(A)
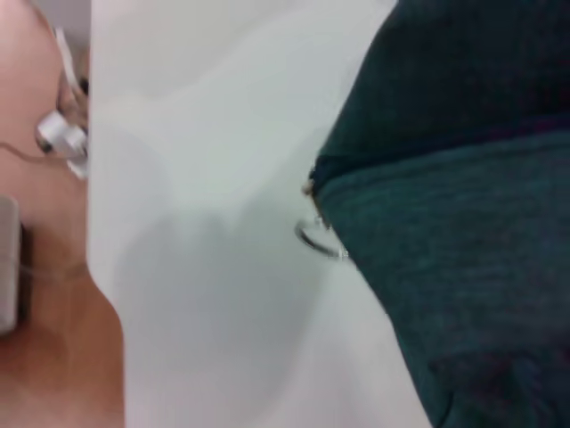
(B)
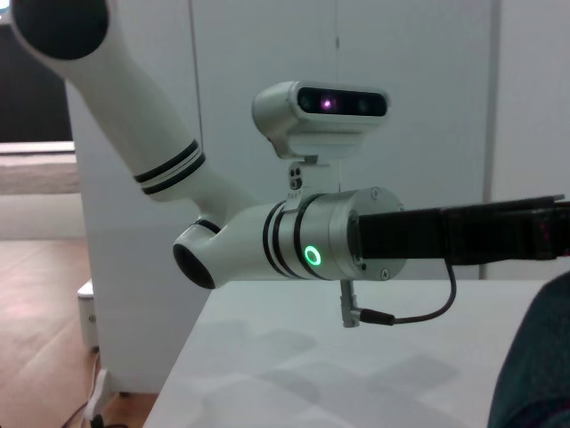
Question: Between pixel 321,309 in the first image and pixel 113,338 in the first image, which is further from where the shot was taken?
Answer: Pixel 113,338 in the first image.

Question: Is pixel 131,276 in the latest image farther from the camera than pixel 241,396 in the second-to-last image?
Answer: Yes.

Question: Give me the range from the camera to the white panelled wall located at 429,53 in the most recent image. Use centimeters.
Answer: 121.8 cm.

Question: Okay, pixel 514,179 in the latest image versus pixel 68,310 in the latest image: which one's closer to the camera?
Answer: Pixel 514,179 in the latest image.

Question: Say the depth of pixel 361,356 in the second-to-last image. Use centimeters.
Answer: 27.6 cm.

